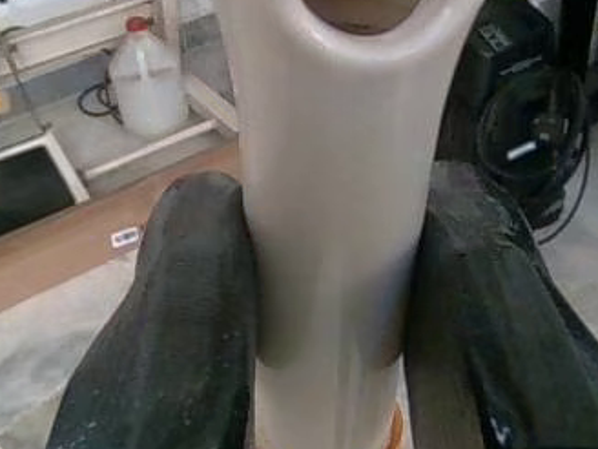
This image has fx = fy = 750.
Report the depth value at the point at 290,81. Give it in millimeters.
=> About 67 mm.
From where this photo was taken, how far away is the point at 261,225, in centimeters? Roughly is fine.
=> The camera is 8 cm from the point at 261,225.
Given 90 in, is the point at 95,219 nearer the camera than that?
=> Yes
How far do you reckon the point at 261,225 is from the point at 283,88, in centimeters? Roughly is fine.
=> Close to 2 cm.
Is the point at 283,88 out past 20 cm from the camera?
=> No
